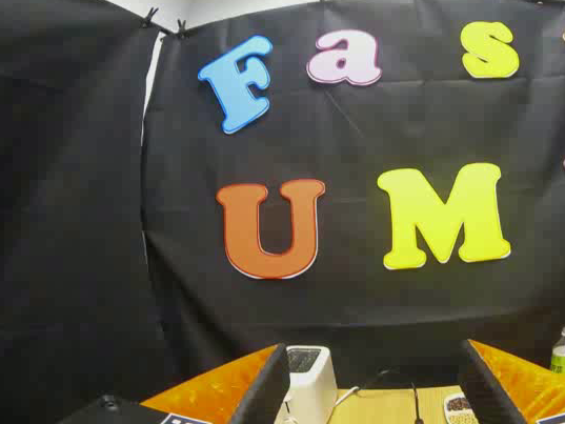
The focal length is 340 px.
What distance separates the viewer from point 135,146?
3.045ft

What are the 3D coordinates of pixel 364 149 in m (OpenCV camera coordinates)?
(0.207, -0.183, 0.835)

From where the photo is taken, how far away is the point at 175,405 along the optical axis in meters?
0.09

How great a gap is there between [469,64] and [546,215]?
1.751ft

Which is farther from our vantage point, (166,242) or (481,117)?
(166,242)

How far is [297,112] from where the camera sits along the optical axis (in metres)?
0.89

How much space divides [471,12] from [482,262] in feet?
2.93

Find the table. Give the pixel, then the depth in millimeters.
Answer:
(383,418), 566 millimeters

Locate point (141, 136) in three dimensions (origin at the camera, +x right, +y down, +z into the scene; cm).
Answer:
(-46.6, -26.0, 99.2)

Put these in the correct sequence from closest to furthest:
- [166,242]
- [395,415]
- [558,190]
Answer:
[395,415]
[558,190]
[166,242]

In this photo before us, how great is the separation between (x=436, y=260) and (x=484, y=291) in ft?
0.54

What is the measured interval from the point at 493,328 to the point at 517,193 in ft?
1.38

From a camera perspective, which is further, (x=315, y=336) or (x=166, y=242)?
(x=166, y=242)

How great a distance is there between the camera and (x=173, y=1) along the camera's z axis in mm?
1487

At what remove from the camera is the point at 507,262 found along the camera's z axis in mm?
701

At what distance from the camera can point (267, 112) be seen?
0.92m

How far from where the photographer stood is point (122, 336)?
78.5cm

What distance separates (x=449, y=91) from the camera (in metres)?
0.77
